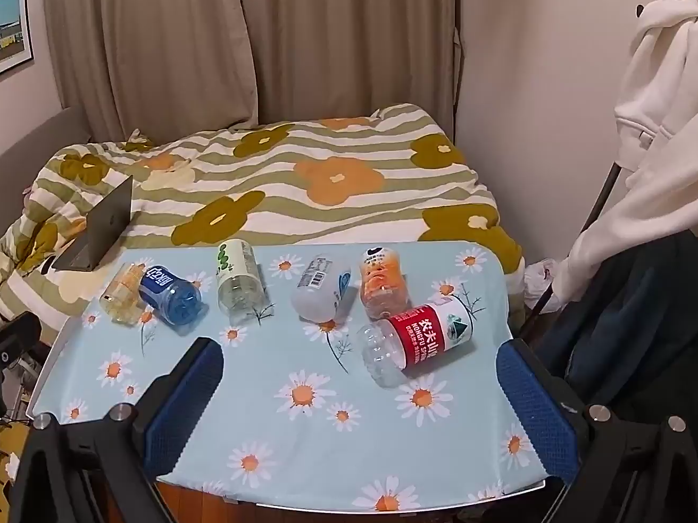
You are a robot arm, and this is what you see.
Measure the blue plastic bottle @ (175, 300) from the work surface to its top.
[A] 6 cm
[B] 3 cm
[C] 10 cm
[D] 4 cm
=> A
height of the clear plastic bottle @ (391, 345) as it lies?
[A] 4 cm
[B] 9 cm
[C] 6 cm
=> C
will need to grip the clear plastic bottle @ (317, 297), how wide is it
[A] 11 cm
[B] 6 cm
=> B
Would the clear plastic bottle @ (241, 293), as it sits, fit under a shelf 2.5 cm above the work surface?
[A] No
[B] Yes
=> A
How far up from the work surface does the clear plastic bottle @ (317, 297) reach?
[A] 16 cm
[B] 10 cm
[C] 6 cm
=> C
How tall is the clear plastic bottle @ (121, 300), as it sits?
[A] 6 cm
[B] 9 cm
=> A
